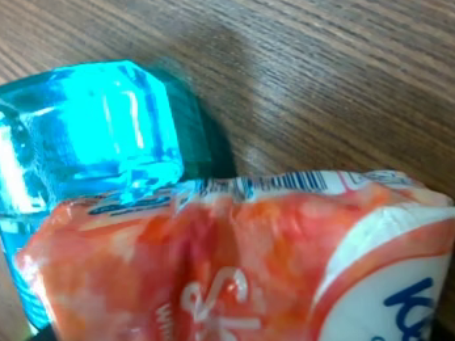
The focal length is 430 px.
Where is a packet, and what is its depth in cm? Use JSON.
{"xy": [243, 278], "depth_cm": 6.7}
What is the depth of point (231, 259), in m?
0.07
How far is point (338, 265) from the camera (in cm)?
6.3
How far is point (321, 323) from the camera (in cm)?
6.3
